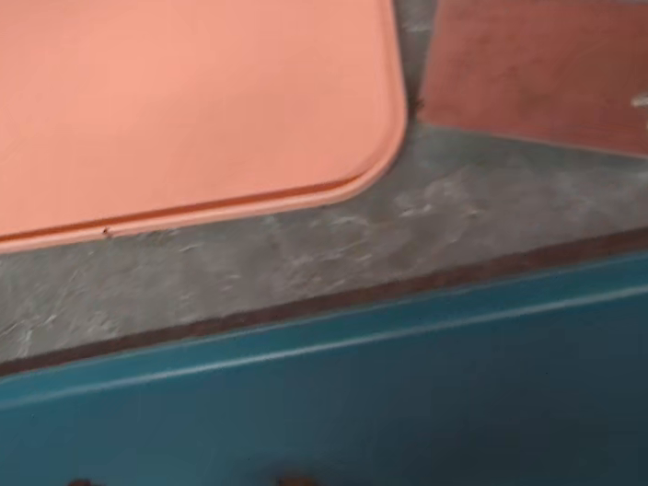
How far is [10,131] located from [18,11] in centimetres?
9.5

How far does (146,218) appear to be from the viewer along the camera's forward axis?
0.281 m

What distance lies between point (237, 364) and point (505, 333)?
0.310 feet

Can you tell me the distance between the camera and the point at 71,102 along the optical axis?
1.061 ft

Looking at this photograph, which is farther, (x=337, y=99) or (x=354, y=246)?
(x=337, y=99)

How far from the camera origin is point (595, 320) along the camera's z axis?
8.80 inches

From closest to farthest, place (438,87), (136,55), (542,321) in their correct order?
(542,321) < (438,87) < (136,55)

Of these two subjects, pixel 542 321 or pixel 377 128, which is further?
pixel 377 128

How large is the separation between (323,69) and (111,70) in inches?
4.86

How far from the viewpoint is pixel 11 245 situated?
0.284 meters

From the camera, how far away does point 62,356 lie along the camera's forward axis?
26.8 centimetres

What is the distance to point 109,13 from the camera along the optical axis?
343 mm

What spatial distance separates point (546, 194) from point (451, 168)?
3.4 cm

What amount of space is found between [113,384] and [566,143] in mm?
193

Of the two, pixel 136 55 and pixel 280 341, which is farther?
pixel 136 55

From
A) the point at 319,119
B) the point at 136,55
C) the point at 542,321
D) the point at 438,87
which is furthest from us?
the point at 136,55

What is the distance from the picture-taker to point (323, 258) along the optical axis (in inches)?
10.10

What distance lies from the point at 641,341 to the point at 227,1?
0.755ft

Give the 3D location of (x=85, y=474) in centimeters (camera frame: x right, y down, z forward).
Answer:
(-9.5, 8.4, 24.1)

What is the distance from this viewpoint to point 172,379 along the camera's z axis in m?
0.247

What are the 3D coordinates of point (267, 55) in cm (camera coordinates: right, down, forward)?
(-2.9, -8.7, 30.0)

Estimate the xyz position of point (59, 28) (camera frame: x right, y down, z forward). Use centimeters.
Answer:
(-16.5, -12.5, 35.1)

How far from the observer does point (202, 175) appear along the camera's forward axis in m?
0.283
